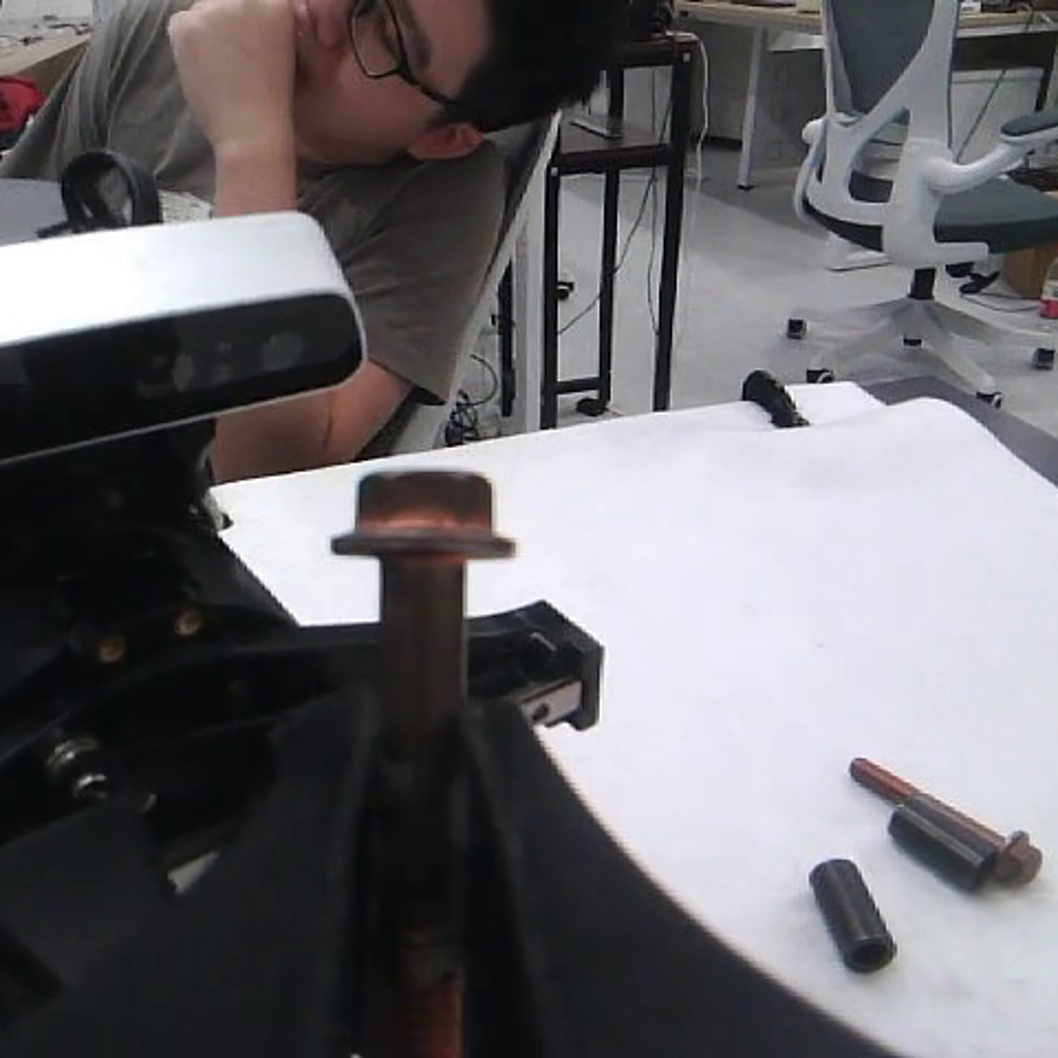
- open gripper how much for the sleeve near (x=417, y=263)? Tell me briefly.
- 0.099 metres or so.
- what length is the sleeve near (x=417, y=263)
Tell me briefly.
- 0.155 metres.
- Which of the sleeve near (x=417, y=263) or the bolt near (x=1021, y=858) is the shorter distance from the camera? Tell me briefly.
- The bolt, it seems.
